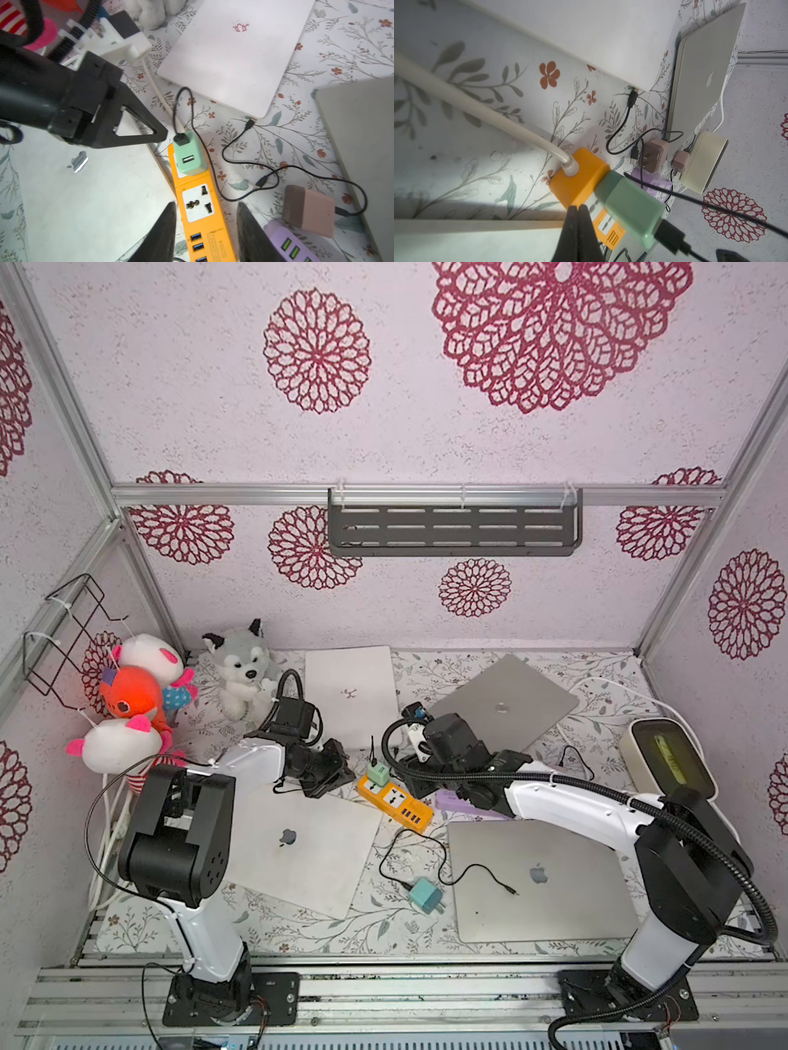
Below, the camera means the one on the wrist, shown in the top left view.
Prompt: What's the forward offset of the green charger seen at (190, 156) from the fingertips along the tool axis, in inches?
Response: 2.5in

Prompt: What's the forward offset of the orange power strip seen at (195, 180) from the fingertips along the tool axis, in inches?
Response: 3.1in

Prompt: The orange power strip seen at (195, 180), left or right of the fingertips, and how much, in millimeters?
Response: 15mm left

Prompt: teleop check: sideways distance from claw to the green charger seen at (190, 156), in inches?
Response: 0.7in left

